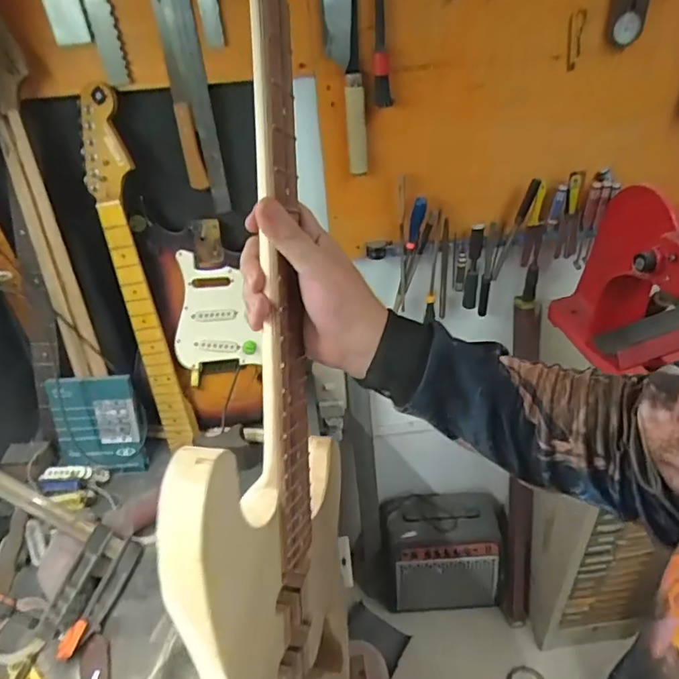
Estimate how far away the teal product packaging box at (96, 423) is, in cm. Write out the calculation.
Edge pixels: (53, 423), (147, 423)
Physical size ≈ 16.8 cm
Apparent size = 147 - 53 = 94 px
Focal length ≈ 530 px
Depth = focal length · physical size / apparent size = 530 · 16.8 / 94 = 94.7 cm
